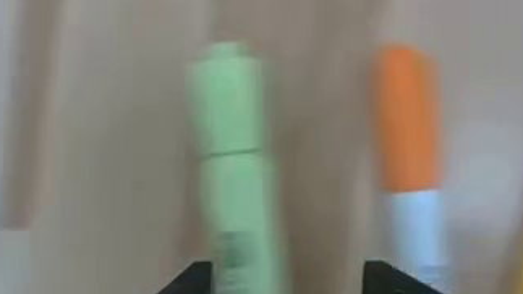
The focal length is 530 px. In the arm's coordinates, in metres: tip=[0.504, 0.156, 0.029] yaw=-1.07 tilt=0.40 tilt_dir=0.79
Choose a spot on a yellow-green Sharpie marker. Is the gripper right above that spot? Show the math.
Yellow-green Sharpie marker: at (238, 193)
Spot straight below the gripper: (291, 258)
Gap right in the picture ≈ -0.013 m
Gap up in the picture ≈ 0.017 m
Picture right, in the arm's axes = (cos(yaw), sin(yaw)) = (cos(-1.07), sin(-1.07)) = (0.480, -0.877)
Picture up, in the arm's axes = (-sin(yaw), cos(yaw)) = (0.877, 0.480)
Move = gap right × picture right + gap up × picture up = -0.013 × (0.480, -0.877) + 0.017 × (0.877, 0.480) = (0.009, 0.020) m
Goal = tip + move = (0.504, 0.156) + (0.009, 0.020) = (0.513, 0.176) m
Length of the move = √(0.009² + 0.020²) = 0.022 m
Lined up (within 0.02 m)? 0.022 ≥ 0.02, so no
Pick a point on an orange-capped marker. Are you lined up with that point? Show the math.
Orange-capped marker: at (407, 86)
Spot straight below the gripper: (291, 258)
Gap right in the picture ≈ 0.030 m
Gap up in the picture ≈ 0.045 m
Picture right, in the arm's axes = (cos(yaw), sin(yaw)) = (cos(-1.07), sin(-1.07)) = (0.480, -0.877)
Picture up, in the arm's axes = (-sin(yaw), cos(yaw)) = (0.877, 0.480)
Move = gap right × picture right + gap up × picture up = 0.030 × (0.480, -0.877) + 0.045 × (0.877, 0.480) = (0.054, -0.005) m
Goal = tip + move = (0.504, 0.156) + (0.054, -0.005) = (0.558, 0.151) m
Length of the move = √(0.054² + (-0.005)²) = 0.054 m
Lined up (within 0.02 m)? 0.054 ≥ 0.02, so no
